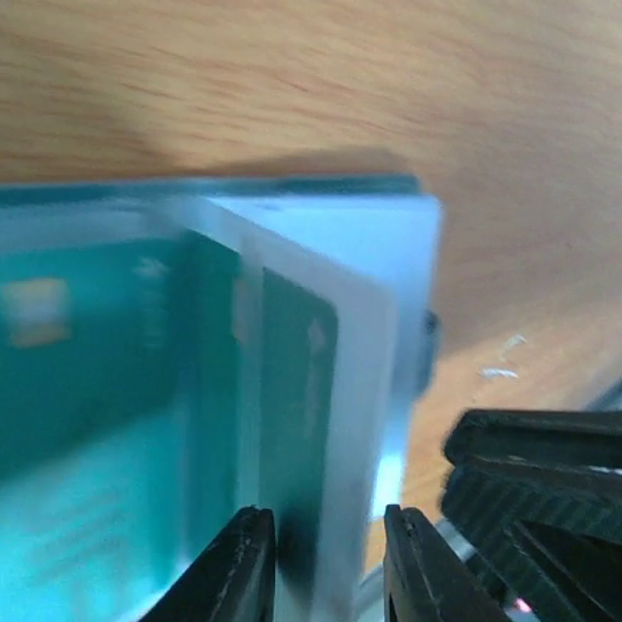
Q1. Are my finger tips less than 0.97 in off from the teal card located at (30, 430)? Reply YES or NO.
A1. NO.

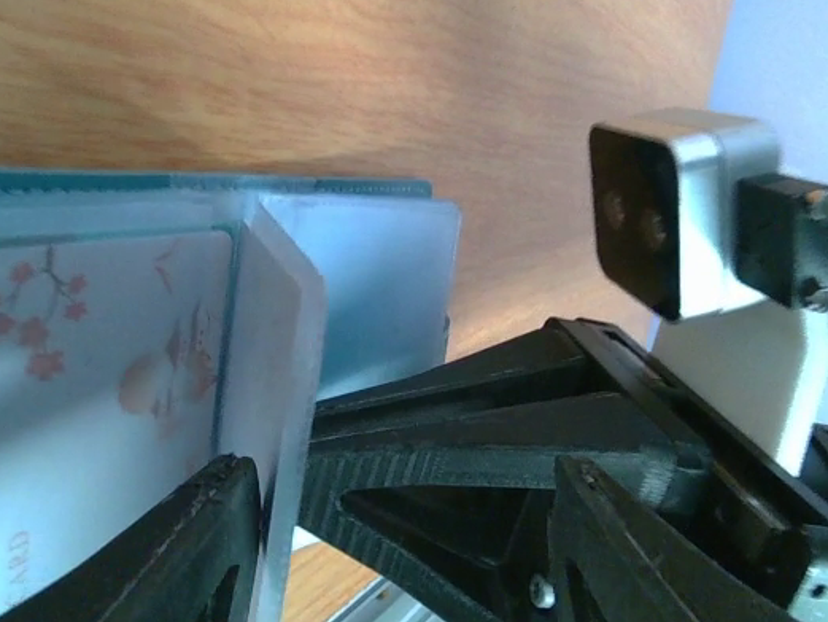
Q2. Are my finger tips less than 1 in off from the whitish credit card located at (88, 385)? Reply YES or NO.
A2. NO.

